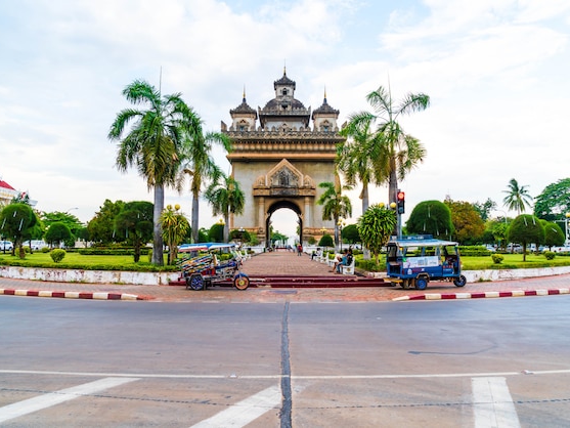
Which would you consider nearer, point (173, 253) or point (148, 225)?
point (173, 253)

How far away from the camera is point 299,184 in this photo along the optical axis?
56.4 metres

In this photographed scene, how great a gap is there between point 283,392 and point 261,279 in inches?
569

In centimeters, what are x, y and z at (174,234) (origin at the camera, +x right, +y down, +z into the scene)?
(-476, 90, 1995)

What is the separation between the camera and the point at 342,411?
4263mm

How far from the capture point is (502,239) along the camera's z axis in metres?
52.4

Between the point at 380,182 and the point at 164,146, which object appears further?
the point at 380,182

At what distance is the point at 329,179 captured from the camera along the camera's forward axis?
2353 inches

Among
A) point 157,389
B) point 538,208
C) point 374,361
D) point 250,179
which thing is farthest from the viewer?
point 538,208

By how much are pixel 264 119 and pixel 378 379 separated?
62.0 metres

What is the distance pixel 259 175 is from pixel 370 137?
37584mm

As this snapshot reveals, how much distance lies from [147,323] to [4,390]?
460 centimetres

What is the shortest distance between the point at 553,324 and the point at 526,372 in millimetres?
4325

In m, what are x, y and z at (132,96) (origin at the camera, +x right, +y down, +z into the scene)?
(-6.38, -4.90, 19.37)

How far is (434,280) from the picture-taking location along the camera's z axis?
16772mm

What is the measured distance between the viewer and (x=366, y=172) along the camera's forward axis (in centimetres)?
2427

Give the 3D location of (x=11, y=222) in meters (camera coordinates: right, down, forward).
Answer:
(-16.52, 0.52, 28.00)

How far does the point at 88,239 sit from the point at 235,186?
28440 mm

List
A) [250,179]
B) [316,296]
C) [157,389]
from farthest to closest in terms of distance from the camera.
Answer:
[250,179] > [316,296] > [157,389]

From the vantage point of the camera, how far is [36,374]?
5.49 meters

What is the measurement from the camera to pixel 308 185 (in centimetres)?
5685

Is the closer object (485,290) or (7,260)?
(485,290)

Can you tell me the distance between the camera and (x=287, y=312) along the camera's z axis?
11.0 metres
